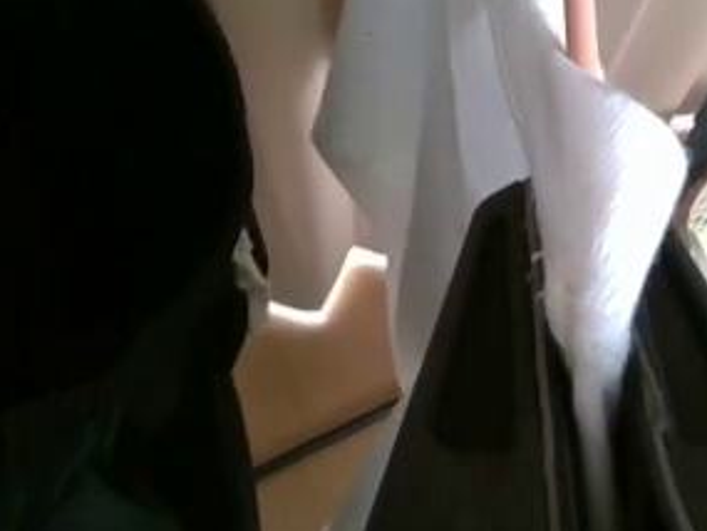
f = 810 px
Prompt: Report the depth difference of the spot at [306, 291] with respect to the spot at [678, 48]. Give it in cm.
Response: 20.0 centimeters

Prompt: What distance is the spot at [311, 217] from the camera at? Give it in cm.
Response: 99.4 centimeters

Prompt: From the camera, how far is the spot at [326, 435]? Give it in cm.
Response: 118.4 centimeters

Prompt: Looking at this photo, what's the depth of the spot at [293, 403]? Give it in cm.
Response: 121.0 centimeters

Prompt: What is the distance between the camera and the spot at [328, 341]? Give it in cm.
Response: 124.5 centimeters

